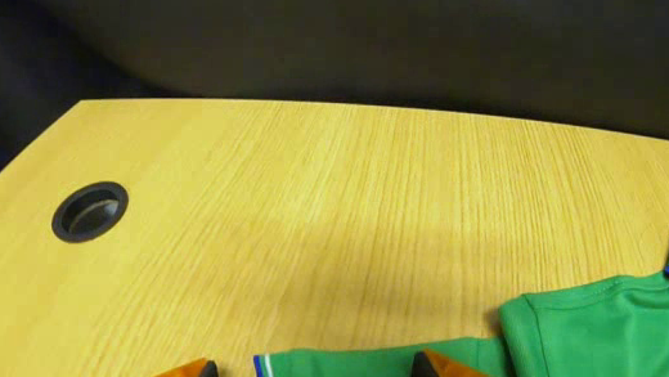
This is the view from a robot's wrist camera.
From the camera's viewpoint, the closer of the pale wooden bench at (275, 218) and the spot at pixel (246, 30) is the pale wooden bench at (275, 218).
The green short-sleeved polo shirt at (634, 346) is at a depth of 145 millimetres.
From the camera's viewpoint, the closer of the spot at pixel (75, 314) and the spot at pixel (489, 174) is the spot at pixel (75, 314).
